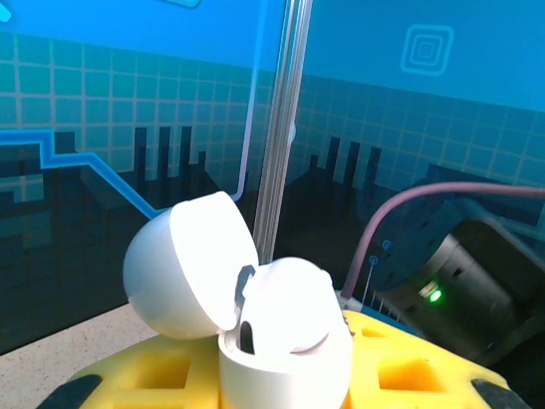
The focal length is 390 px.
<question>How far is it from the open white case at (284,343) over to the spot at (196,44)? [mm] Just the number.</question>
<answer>627</answer>
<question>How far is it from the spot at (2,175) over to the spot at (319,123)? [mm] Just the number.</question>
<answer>527</answer>
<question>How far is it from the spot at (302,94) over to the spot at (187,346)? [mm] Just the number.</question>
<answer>751</answer>
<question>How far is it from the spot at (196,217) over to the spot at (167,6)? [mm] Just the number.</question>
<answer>579</answer>
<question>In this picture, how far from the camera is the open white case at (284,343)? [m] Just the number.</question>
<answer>0.057</answer>
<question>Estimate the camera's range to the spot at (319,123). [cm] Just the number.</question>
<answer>76.2</answer>
